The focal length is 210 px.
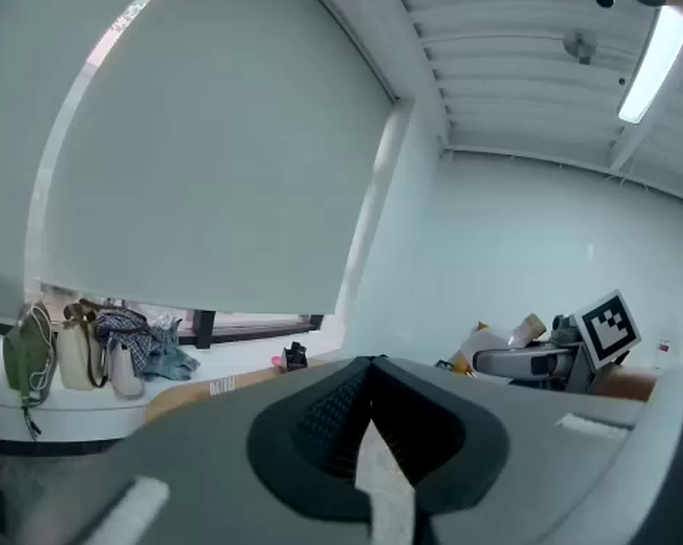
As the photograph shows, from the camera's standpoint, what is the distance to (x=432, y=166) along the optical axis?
211.3cm

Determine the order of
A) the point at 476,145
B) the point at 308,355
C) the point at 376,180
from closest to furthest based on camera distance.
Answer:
the point at 308,355 < the point at 376,180 < the point at 476,145

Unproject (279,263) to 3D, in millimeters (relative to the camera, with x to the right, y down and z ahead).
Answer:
(-366, -51, 1242)

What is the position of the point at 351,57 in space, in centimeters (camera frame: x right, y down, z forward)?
(2.1, -148.1, 106.2)

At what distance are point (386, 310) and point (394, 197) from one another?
1.107 metres

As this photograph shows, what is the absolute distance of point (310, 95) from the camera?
100.1 centimetres

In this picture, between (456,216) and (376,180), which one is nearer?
(376,180)

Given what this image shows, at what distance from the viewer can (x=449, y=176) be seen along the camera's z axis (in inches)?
86.09

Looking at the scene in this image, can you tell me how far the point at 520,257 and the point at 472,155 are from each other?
1.343m

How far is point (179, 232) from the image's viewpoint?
811 mm

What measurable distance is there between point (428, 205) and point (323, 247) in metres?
1.523

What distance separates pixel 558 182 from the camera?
1503 millimetres

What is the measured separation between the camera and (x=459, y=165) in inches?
83.57

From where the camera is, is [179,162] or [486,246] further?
[486,246]

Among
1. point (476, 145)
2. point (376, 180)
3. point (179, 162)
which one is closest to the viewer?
point (179, 162)

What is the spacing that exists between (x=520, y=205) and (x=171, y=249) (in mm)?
2879

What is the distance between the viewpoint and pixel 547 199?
1.588 meters

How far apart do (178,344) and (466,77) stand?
2863 mm

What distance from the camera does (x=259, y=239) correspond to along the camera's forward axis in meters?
1.106

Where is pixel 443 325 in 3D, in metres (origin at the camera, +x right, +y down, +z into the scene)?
(1.097, 0.602, 2.148)

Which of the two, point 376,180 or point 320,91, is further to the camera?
point 376,180

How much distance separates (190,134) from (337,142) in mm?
878

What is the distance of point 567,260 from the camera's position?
1.480 metres
